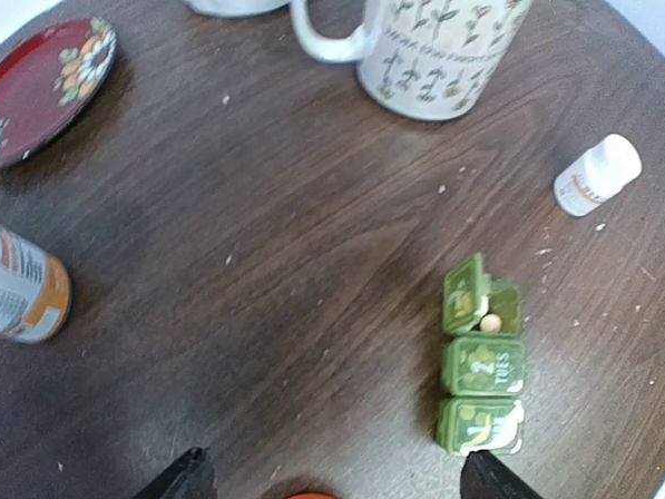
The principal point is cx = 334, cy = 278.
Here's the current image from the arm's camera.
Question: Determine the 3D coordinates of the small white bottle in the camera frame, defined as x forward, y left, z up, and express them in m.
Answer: (0.180, -0.156, 0.061)

